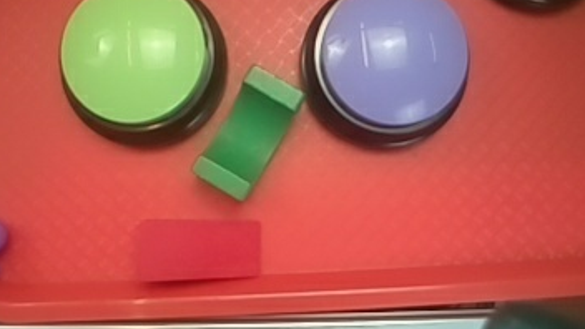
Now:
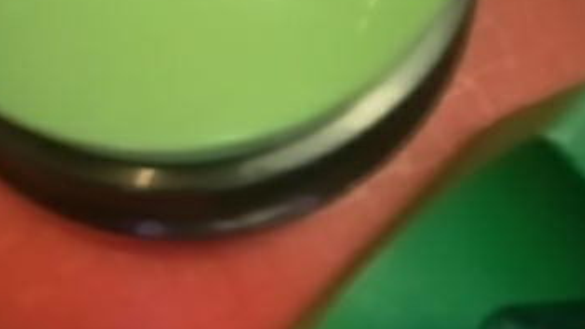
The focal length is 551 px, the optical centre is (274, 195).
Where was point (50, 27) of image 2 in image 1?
[122, 87]
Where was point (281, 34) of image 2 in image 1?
[169, 70]
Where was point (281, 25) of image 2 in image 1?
[168, 68]
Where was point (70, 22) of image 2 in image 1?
[125, 84]
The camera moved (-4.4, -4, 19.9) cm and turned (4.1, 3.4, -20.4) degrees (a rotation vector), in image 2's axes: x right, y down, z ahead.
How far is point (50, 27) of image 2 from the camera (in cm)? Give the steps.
Match in image 1: (122, 87)
Lens distortion: small
Corrected for the turn = (122, 87) rotated by (-4.1, -3.4, 20.4) degrees = (130, 73)
Shift in x = 130 - 50 = 80 px
Pixels from centre = 130 - 274 = -144 px
Depth = (focal length * move right - pixels from centre * move ahead) / shift = (551 * (-4.4) - (-144) * 19.9) / 80 = (-2424.4 - (-2865.6)) / 80 = 441.2 / 80 = 5.5 cm
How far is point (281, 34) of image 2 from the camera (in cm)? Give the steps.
Match in image 1: (169, 70)
Lens distortion: small
Corrected for the turn = (169, 70) rotated by (-4.1, -3.4, 20.4) degrees = (181, 75)
Shift in x = 181 - 281 = -100 px
Pixels from centre = 181 - 274 = -93 px
Depth = (focal length * move right - pixels from centre * move ahead) / shift = (551 * (-4.4) - (-93) * 19.9) / (-100) = (-2424.4 - (-1850.7)) / (-100) = -573.7 / (-100) = 5.7 cm
